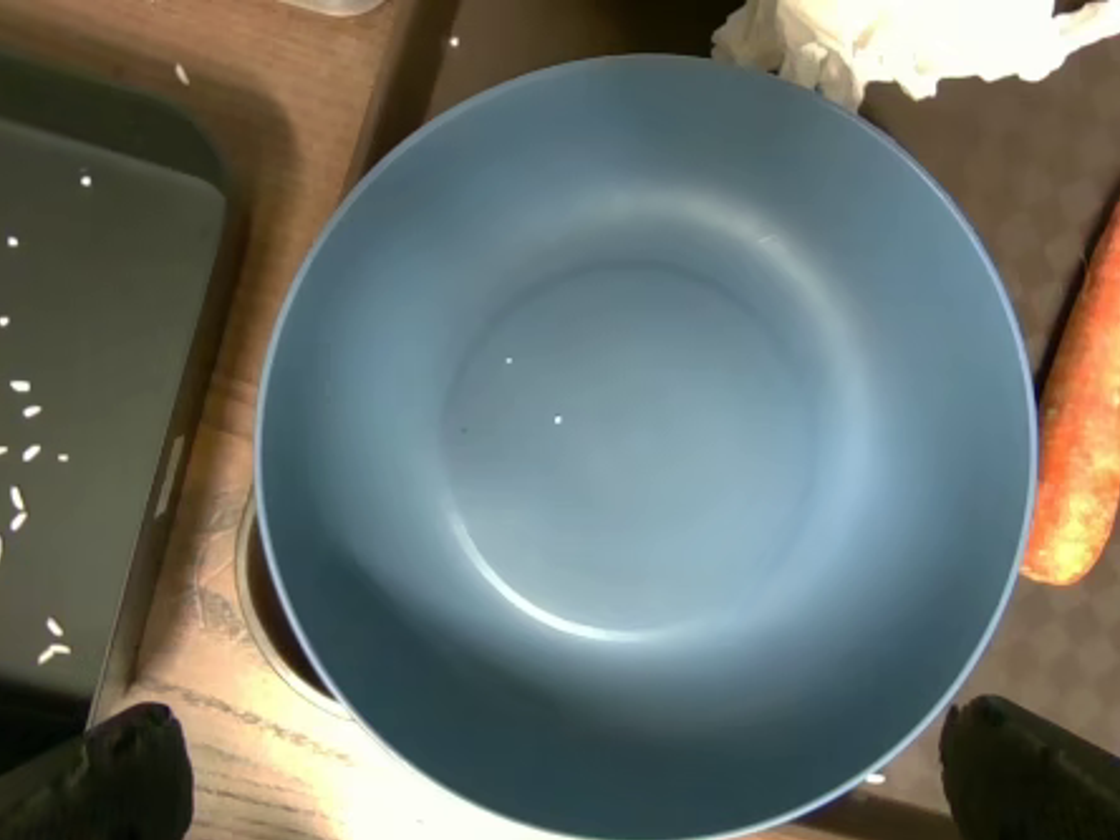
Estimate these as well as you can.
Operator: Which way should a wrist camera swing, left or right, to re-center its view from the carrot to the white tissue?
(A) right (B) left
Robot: (B) left
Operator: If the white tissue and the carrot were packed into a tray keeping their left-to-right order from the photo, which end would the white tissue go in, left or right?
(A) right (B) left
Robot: (B) left
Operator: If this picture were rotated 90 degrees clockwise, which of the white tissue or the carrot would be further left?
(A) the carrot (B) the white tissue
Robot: (A) the carrot
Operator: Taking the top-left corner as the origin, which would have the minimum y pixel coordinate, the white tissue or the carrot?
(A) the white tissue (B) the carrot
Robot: (A) the white tissue
